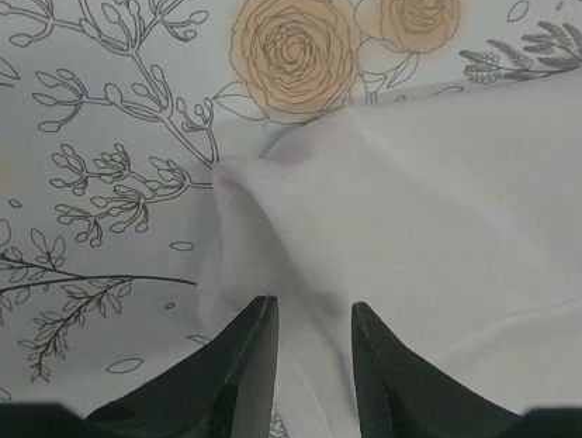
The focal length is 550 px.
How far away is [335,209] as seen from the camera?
0.170 m

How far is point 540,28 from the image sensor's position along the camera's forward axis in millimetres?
180

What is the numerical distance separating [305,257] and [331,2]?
0.249 ft

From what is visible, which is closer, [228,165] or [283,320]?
[228,165]

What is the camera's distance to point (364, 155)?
170 mm

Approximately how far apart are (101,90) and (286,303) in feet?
0.275

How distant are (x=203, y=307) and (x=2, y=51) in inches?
3.58

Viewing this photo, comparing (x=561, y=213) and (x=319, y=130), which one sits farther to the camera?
(x=561, y=213)

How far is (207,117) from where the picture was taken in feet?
0.540

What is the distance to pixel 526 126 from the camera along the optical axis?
0.182 meters

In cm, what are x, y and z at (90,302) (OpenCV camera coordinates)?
(-6.1, 2.5, 16.9)

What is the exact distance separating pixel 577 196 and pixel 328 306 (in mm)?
97

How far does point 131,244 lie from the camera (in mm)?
168

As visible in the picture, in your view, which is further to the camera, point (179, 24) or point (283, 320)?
point (283, 320)

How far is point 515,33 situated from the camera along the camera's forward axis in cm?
17.8

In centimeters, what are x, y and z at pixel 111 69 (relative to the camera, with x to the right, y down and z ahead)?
(-5.0, -4.1, 15.7)

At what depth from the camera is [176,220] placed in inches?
6.65

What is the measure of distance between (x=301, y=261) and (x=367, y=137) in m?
0.043

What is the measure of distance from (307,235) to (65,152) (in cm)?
7.3

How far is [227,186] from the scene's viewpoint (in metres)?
0.161

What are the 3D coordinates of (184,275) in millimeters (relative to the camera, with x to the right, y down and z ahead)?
(-33, 18, 173)
